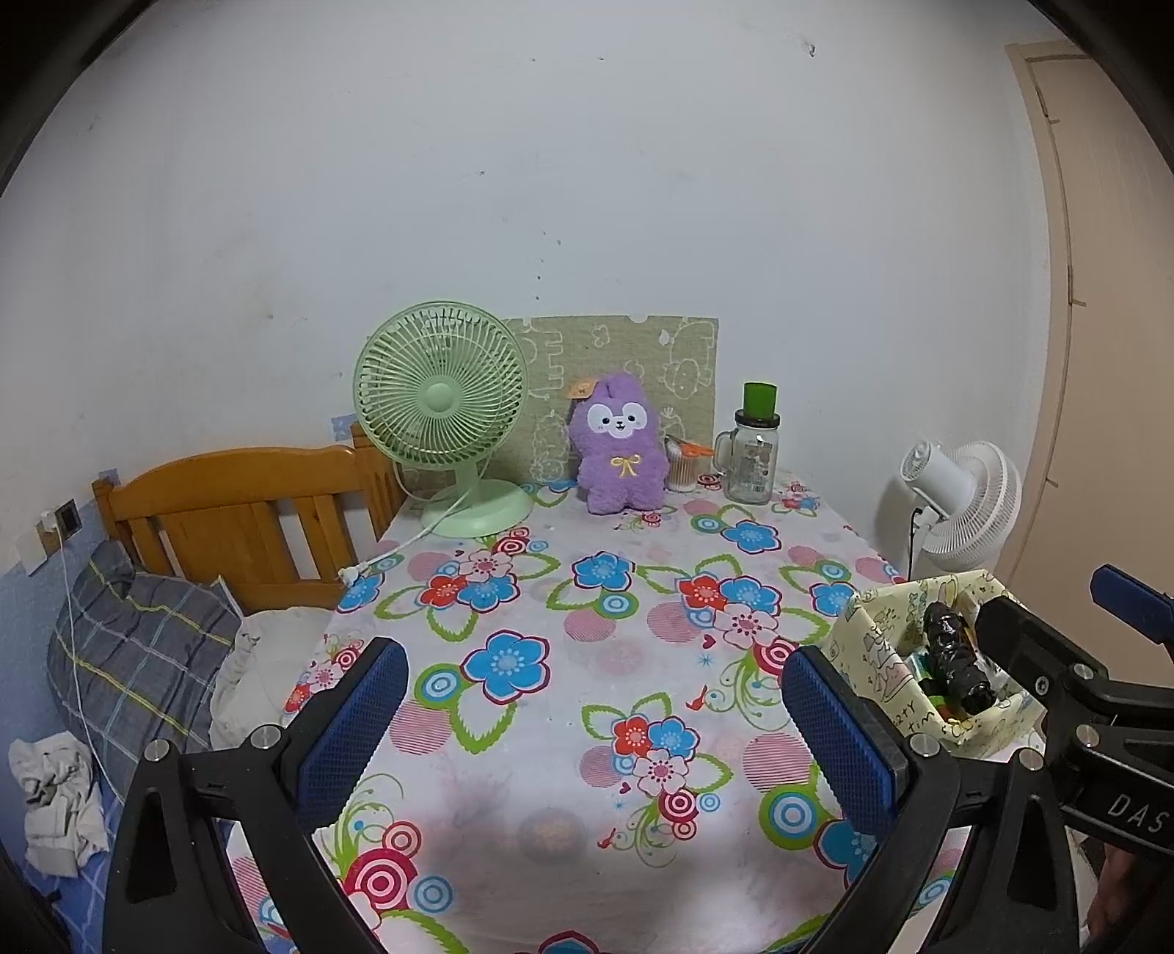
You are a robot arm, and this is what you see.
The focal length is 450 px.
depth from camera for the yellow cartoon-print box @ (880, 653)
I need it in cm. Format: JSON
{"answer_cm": 26.6}
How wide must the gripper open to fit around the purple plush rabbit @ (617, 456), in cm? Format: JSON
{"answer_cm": 12.6}
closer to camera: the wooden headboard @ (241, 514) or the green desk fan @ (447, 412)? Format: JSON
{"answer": "green desk fan"}
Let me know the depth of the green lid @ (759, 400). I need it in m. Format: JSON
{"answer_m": 0.639}
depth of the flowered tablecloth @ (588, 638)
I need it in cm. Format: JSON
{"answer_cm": 43.9}
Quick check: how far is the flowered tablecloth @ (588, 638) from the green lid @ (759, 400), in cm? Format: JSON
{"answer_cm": 44.2}
